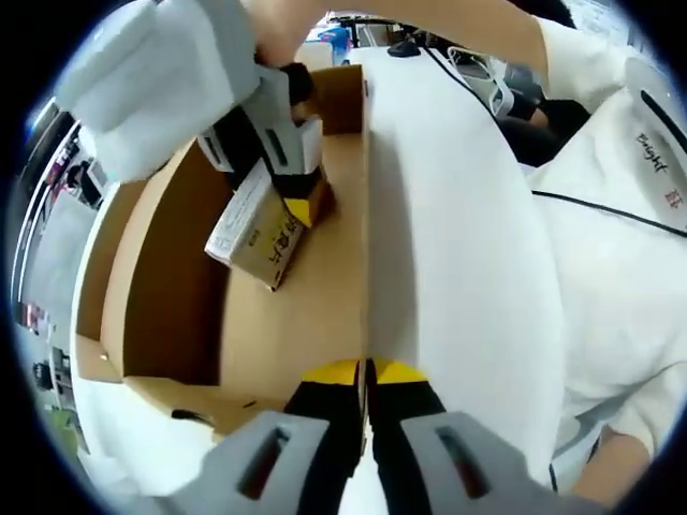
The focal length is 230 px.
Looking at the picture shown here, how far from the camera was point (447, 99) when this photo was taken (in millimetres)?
281

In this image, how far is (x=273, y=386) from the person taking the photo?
152 millimetres

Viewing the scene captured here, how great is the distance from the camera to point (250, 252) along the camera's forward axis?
0.139 meters

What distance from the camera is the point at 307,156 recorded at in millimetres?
116

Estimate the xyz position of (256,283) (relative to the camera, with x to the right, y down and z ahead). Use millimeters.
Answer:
(-93, 20, 188)

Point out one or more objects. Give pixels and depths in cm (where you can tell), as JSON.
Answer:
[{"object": "small white-and-brown carton", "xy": [258, 232], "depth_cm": 14.1}, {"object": "white shirt", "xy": [623, 236]}, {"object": "brown shoe box", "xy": [161, 290]}]

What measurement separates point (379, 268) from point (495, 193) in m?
0.149

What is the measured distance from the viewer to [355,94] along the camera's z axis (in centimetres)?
19.6

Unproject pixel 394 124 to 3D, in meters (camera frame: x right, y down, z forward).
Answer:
(0.045, -0.178, 0.255)

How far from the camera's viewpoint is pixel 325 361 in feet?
0.516

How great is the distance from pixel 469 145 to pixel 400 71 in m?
0.276

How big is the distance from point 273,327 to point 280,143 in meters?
0.138

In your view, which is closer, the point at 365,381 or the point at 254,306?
the point at 365,381

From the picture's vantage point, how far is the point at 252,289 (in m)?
0.186

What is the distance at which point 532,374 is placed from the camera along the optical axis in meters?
0.130

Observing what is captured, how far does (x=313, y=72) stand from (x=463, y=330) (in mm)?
277

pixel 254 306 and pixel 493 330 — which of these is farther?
pixel 254 306

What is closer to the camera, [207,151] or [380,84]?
[207,151]
